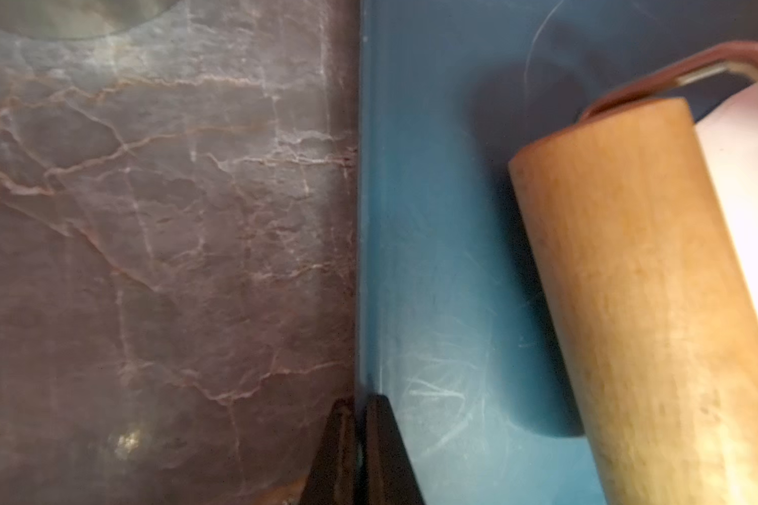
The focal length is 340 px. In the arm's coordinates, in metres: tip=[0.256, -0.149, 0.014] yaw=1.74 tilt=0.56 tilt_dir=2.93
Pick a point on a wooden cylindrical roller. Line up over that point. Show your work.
Wooden cylindrical roller: at (655, 314)
Spot straight below the gripper: (357, 405)
Offset right in the image ≈ 0.058 m
Offset up in the image ≈ 0.031 m
Image right, in the arm's axes = (cos(yaw), sin(yaw)) = (cos(1.74), sin(1.74)) = (-0.168, 0.986)
Image up, in the arm's axes = (-sin(yaw), cos(yaw)) = (-0.986, -0.168)
Move = offset right × image right + offset up × image up = 0.058 × (-0.168, 0.986) + 0.031 × (-0.986, -0.168) = (-0.040, 0.052) m
New position = tip + move = (0.256, -0.149) + (-0.040, 0.052) = (0.216, -0.097) m
Distance to move = √((-0.040)² + 0.052²) = 0.066 m
Lined up already (within 0.02 m)? 0.066 ≥ 0.02, so no
